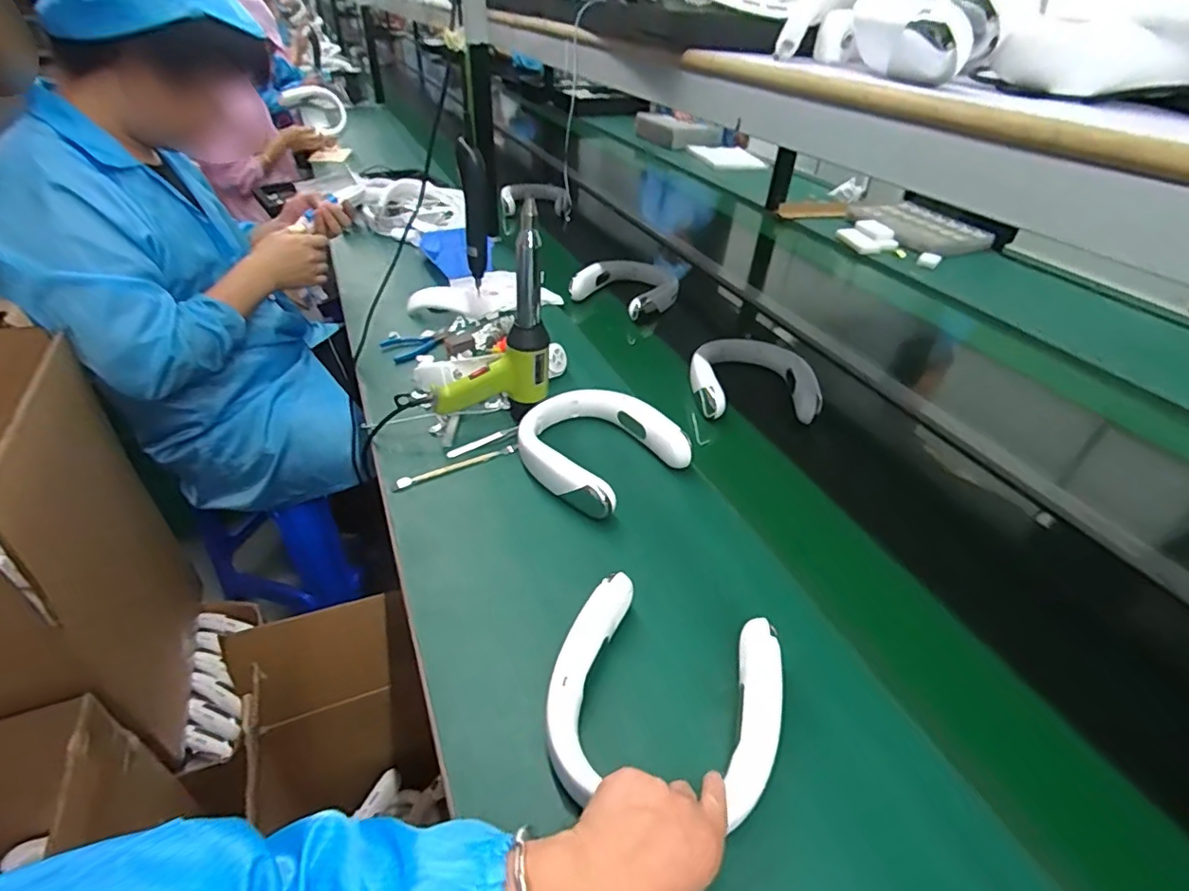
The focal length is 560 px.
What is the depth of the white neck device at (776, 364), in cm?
92.4
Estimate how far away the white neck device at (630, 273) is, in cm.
118.0
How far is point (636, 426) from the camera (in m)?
0.72
